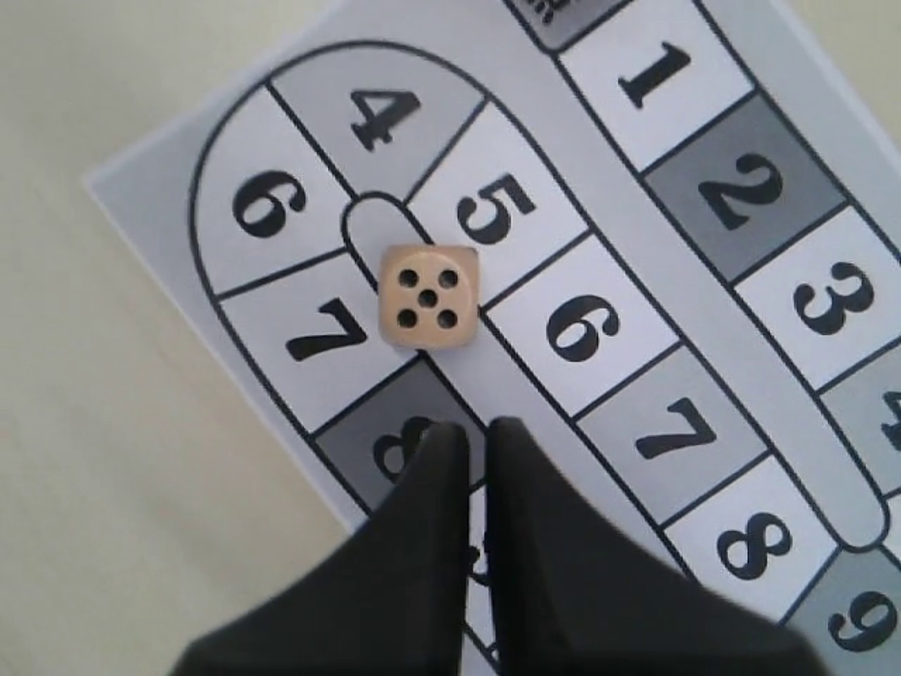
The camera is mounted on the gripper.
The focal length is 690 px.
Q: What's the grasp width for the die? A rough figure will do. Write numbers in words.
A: three centimetres
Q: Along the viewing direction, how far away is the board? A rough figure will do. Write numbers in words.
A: twenty-two centimetres
